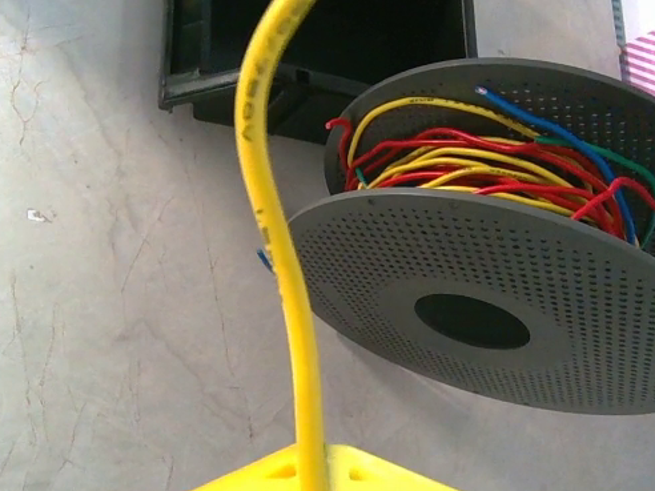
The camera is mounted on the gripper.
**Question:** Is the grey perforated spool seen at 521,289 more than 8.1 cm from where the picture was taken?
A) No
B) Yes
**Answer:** B) Yes

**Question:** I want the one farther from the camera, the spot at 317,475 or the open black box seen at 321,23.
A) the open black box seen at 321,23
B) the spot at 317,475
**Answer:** A) the open black box seen at 321,23

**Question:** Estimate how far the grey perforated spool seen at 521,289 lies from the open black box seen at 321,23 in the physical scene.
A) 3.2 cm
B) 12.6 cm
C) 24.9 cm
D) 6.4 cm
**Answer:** C) 24.9 cm

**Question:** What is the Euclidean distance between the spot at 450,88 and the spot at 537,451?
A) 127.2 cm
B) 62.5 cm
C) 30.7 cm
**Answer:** C) 30.7 cm

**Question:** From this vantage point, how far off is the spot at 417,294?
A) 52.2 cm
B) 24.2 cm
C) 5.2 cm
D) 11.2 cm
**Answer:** B) 24.2 cm

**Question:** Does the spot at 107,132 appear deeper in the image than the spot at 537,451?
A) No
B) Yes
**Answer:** A) No

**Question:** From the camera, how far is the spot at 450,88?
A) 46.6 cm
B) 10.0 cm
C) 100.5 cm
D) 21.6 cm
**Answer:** D) 21.6 cm

